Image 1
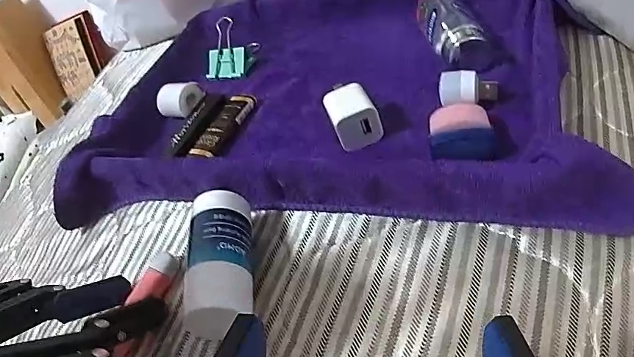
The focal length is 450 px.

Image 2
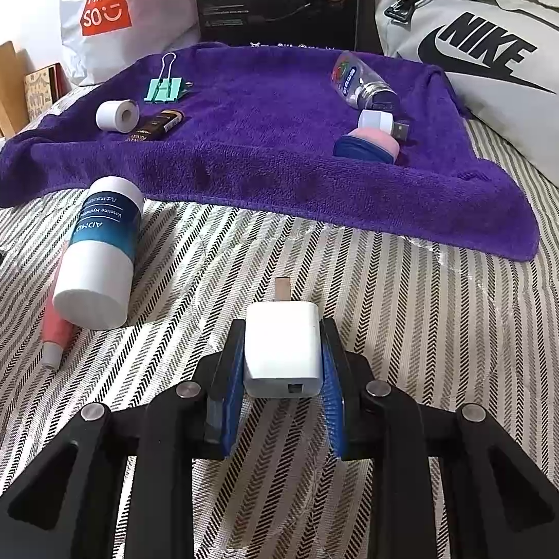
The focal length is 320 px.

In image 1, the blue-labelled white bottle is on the left.
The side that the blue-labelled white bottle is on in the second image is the left.
